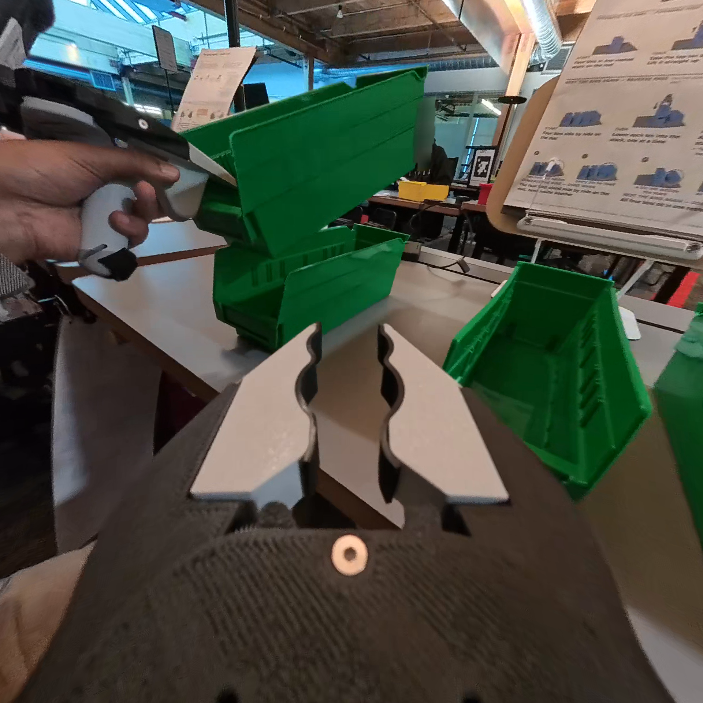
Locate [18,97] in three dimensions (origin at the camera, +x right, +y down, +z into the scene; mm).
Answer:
(-211, -161, 187)

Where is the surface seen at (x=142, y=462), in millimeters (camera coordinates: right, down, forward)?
(-537, 284, 757)

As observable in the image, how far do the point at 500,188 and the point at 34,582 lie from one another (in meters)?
0.718

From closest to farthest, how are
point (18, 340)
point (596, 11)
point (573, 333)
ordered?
point (573, 333), point (596, 11), point (18, 340)

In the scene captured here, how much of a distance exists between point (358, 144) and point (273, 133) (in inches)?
4.02

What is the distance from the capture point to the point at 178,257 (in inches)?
23.80

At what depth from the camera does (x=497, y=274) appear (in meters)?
0.695

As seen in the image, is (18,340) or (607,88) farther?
(18,340)

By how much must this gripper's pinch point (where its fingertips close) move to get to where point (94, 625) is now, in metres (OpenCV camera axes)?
(-0.039, 0.056, -0.107)

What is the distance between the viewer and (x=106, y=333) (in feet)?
1.932

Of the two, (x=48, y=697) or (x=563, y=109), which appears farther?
(x=563, y=109)

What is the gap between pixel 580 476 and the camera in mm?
173

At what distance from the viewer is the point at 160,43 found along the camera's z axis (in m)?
3.105

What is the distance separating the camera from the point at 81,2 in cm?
425.1

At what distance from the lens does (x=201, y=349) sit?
334mm

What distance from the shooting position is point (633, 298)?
0.623 m

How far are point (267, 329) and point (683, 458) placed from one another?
38.6cm

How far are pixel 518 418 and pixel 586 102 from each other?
1.588 feet

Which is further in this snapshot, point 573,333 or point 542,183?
point 542,183

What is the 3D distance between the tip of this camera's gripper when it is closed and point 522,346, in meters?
0.345

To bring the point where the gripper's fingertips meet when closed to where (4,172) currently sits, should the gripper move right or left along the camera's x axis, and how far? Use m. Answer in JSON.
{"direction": "left", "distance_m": 0.209}

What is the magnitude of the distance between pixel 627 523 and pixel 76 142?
0.465 meters

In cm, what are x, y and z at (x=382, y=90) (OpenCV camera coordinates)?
(3.0, -25.3, 28.6)

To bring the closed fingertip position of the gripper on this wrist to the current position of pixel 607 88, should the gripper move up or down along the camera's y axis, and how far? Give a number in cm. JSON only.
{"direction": "up", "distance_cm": 35.8}

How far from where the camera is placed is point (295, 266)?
0.415 m

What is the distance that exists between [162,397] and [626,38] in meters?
1.259

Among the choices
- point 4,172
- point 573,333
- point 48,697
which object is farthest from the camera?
point 573,333
